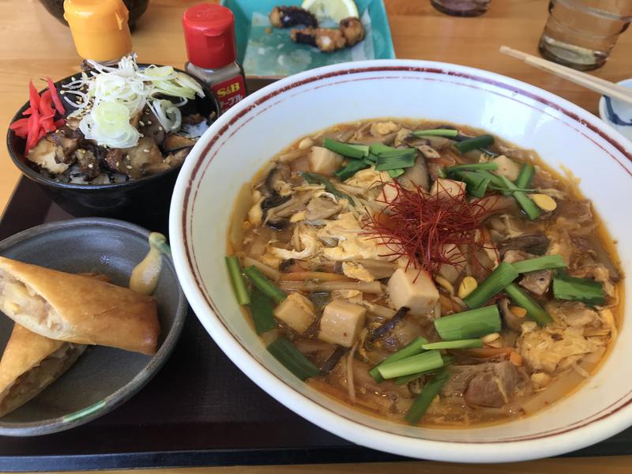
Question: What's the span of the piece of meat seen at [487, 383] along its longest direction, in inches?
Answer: My estimate is 1.3 in.

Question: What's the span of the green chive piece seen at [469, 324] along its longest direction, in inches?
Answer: My estimate is 1.1 in.

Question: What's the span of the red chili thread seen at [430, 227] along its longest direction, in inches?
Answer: My estimate is 2.5 in.

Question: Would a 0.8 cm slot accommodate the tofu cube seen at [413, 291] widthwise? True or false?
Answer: false

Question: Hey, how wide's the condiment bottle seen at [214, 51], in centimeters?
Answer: 3.1 cm, roughly.

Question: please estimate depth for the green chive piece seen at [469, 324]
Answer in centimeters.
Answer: About 25.9 cm.

